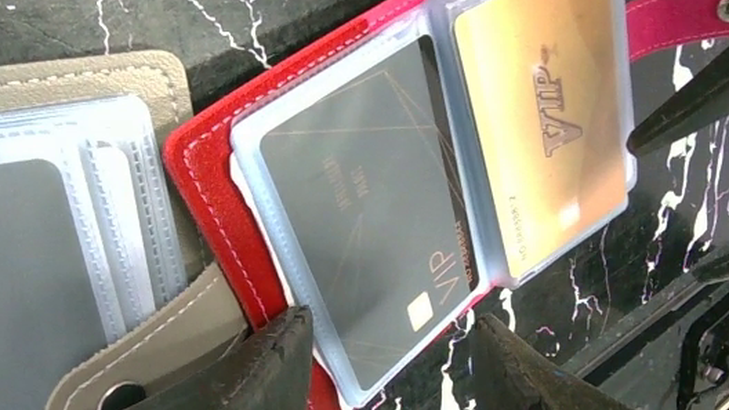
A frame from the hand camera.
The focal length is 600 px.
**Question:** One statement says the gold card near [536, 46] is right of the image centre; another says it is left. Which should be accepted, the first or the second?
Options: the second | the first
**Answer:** the first

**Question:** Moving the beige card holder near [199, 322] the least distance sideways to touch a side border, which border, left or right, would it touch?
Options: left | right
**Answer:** left

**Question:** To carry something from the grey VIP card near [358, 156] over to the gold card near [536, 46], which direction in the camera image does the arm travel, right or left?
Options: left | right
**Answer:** right

